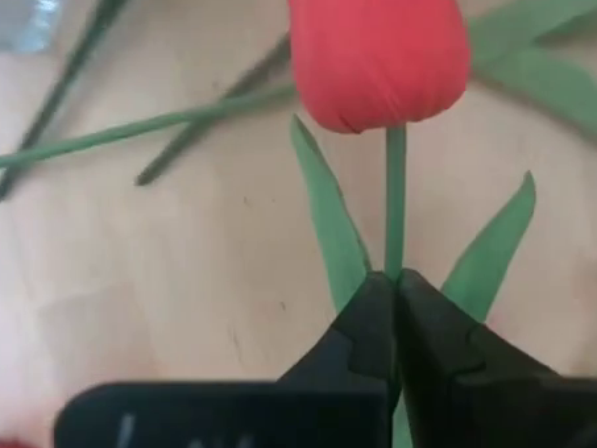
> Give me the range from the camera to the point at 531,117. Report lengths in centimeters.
15.4 cm
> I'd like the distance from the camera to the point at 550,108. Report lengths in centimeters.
15.3 cm
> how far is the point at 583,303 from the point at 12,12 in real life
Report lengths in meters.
0.242 m
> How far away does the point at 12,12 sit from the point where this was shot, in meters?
0.164 m
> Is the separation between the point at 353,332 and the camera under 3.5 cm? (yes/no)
no
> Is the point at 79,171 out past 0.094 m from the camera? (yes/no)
yes
